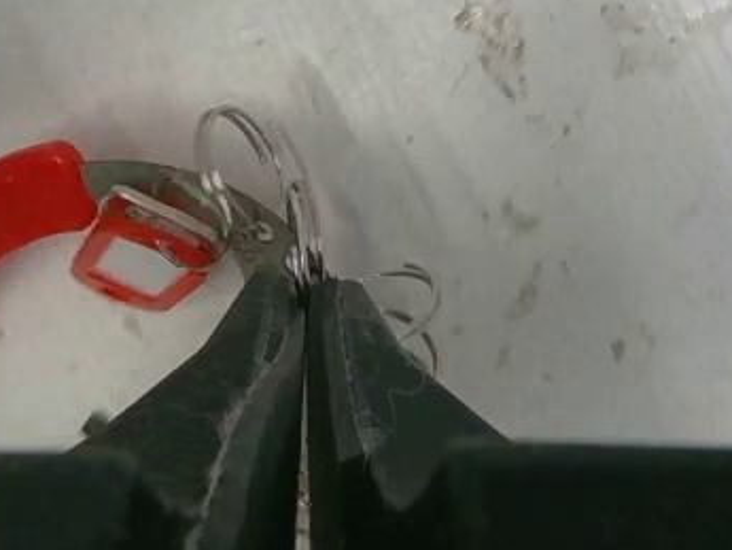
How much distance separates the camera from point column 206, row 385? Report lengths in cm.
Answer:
9.6 cm or so.
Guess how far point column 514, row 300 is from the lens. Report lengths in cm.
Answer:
About 18.7 cm.
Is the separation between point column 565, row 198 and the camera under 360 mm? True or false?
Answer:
true
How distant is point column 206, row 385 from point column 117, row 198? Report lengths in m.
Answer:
Roughly 0.090 m in a straight line.
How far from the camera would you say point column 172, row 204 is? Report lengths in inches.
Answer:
7.2 in.
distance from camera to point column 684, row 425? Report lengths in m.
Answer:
Its depth is about 0.190 m.
